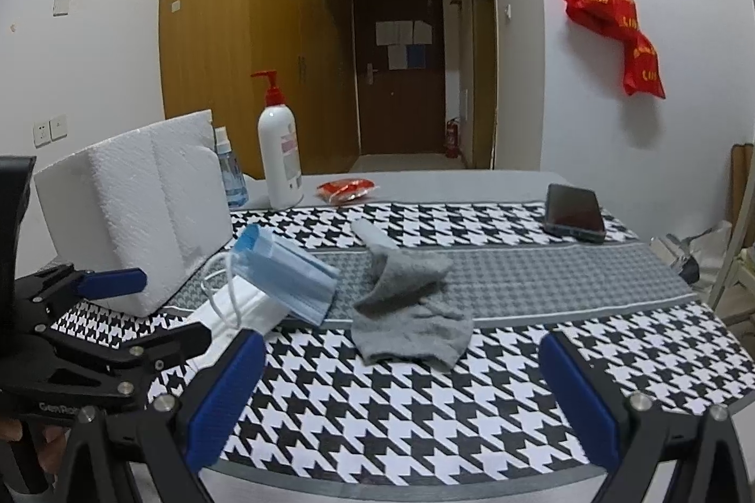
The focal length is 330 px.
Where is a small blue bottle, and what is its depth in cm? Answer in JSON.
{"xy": [232, 173], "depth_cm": 46.5}
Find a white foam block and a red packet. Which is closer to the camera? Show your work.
White foam block: at (133, 211), depth ≈ 21.1 cm
Red packet: at (347, 189), depth ≈ 44.9 cm
Comparison: 21.1 < 44.9
Closer to the camera: white foam block
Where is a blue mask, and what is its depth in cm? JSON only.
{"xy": [283, 275], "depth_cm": 21.1}
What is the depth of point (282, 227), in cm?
40.0
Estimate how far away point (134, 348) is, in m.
0.108
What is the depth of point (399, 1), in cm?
312.0
